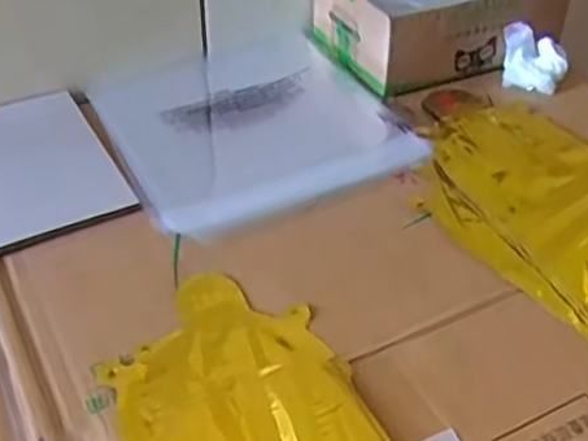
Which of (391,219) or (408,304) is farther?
(391,219)

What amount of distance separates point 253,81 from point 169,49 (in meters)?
0.104

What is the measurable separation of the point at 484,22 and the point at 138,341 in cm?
39.6

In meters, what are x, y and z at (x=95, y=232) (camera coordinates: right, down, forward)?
(-0.134, 0.008, 0.526)

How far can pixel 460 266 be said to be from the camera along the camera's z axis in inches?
19.65

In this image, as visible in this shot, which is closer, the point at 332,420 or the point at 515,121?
the point at 332,420

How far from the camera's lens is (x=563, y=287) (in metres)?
0.491

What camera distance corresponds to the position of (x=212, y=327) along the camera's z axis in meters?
0.460

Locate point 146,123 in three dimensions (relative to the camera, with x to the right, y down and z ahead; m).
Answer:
(-0.115, -0.075, 0.608)

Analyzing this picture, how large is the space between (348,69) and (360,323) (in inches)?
11.67

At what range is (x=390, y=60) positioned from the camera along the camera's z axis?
2.081 ft

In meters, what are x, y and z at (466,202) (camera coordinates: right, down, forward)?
(0.119, -0.012, 0.544)

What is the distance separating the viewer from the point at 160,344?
44.9cm

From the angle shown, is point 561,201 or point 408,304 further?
point 561,201

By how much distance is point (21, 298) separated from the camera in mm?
480

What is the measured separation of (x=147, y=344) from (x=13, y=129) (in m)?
0.252

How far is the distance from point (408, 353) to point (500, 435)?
67 millimetres

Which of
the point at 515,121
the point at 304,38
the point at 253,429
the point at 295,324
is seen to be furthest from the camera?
the point at 304,38

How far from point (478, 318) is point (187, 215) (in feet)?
0.665

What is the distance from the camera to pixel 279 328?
457mm

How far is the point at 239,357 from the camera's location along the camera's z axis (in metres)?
0.442

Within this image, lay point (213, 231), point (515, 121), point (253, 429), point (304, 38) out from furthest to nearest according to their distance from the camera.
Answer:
point (304, 38), point (515, 121), point (213, 231), point (253, 429)

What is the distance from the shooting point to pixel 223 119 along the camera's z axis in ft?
2.055
